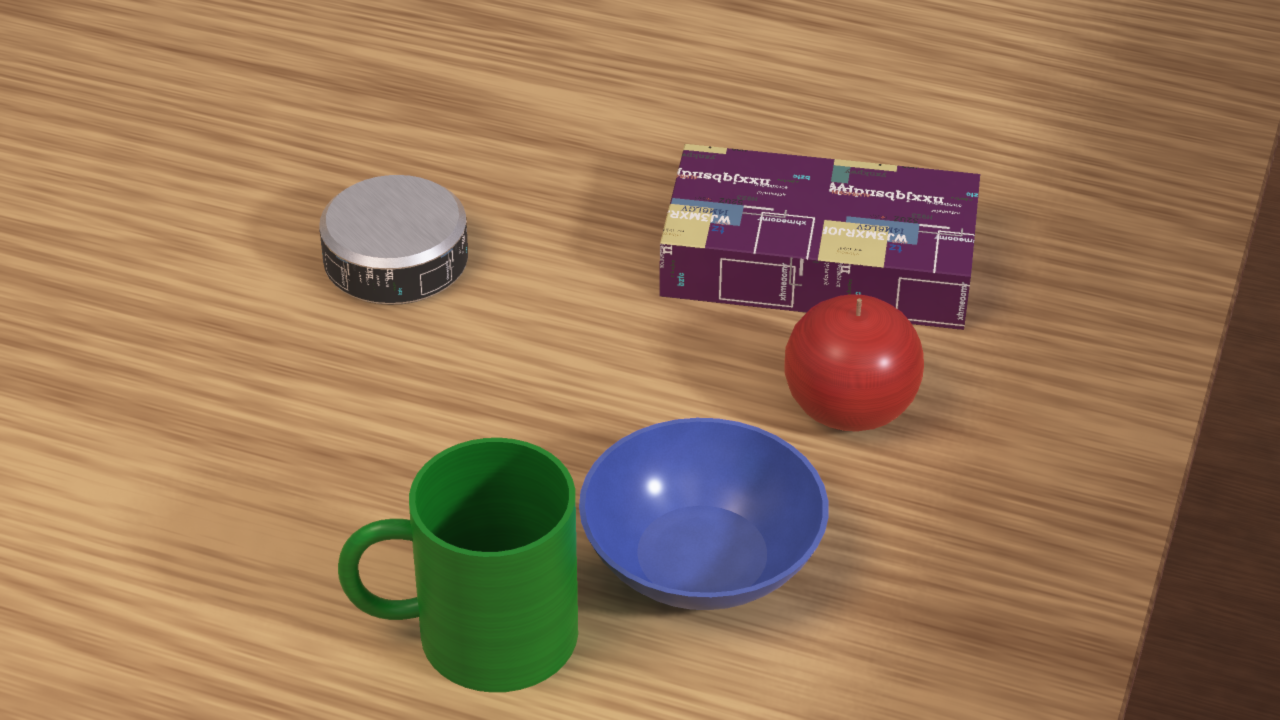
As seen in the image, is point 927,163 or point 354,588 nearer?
point 354,588

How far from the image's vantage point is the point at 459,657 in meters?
1.135

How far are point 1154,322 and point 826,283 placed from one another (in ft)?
0.626

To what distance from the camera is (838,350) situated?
1.238 metres

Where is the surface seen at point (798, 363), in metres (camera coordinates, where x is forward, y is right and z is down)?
(1.252, 0.084, 0.002)

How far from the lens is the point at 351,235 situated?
135.1cm

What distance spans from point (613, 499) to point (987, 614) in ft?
0.653

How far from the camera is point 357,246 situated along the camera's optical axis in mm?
1343

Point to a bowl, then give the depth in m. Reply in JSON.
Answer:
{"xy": [703, 512], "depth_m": 1.232}

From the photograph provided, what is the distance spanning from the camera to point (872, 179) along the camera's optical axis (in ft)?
4.531

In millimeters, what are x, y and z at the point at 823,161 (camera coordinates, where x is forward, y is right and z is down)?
(1394, 109, -118)

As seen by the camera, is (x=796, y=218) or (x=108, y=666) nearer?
(x=108, y=666)

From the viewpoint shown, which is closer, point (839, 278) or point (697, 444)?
point (697, 444)

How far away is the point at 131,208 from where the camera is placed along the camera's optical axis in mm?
1424

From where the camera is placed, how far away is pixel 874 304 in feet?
4.128

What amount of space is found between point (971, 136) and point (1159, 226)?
0.449ft

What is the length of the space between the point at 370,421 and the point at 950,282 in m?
0.333

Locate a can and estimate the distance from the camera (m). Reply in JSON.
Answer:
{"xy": [394, 239], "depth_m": 1.348}

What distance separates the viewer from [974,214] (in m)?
1.357
